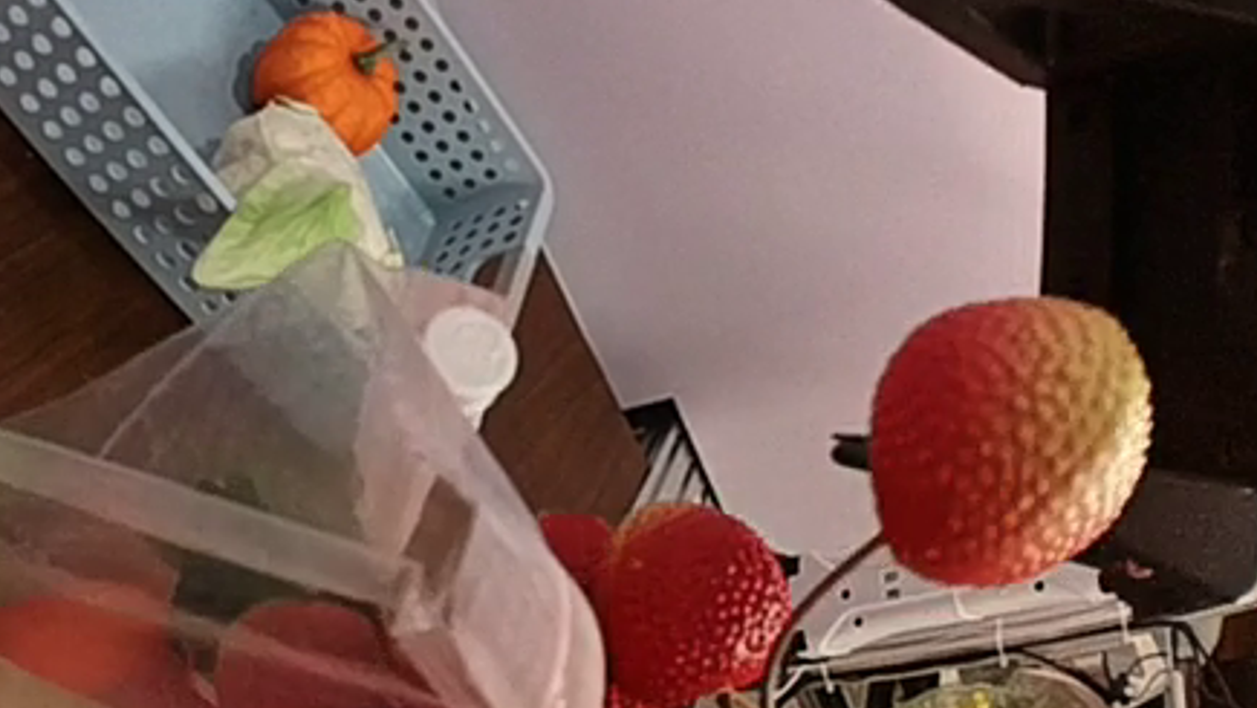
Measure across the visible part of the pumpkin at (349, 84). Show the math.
True size ≈ 7.4 cm
Endpoints: (269, 44), (393, 106)
Size in the image = √((393 - 269)² + (106 - 44)²) = 139 px
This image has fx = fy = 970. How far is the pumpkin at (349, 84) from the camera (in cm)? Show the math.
Distance from the camera = focal length · true size / size in the image = 970 · 7.4 / 139 = 51.6 cm
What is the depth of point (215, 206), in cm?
35.8
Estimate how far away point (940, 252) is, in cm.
67.9
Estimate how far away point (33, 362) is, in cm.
35.1
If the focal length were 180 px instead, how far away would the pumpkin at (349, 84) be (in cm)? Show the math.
Distance from the camera = focal length · true size / size in the image = 180 · 7.4 / 139 = 9.6 cm
